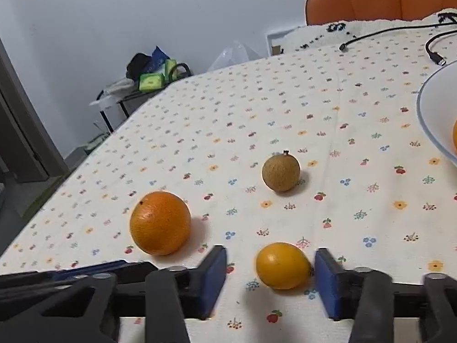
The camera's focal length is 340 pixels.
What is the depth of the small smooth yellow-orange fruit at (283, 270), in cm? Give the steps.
True span ≈ 2.4 cm
Opposite edges: (283, 242), (283, 290)
Span in pixels = 290 − 242 = 48 px
Depth = focal length × true span / span in pixels = 340 × 2.4 / 48 = 17.0 cm
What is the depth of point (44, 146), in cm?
228.5
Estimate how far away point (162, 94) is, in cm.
54.0
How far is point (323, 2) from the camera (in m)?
0.794
